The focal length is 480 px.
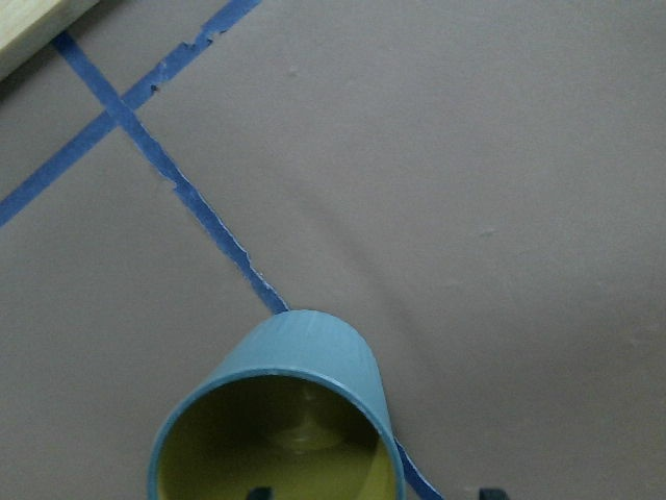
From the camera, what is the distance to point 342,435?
0.805 feet

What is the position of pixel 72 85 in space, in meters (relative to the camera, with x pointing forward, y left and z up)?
(0.242, 0.132, 0.082)

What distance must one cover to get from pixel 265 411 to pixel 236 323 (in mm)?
47

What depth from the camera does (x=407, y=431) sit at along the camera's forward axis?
249 mm

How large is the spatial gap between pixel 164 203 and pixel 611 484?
271 mm

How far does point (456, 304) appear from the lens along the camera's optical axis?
244mm

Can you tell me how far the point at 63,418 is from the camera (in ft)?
0.835

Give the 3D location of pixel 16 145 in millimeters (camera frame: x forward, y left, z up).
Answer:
(245, 162, 53)

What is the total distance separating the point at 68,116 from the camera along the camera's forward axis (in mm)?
243

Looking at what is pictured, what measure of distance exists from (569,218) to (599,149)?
36 millimetres

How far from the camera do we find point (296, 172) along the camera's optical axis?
0.241m

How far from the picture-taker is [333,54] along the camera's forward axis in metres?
0.237

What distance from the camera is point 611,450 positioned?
24.6 cm

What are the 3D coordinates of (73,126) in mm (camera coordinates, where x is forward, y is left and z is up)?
(243, 132, 62)

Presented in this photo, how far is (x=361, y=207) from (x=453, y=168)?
0.049 meters

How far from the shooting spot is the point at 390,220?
24.2cm

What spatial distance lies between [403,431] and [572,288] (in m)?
0.113

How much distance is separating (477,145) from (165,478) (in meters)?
0.197
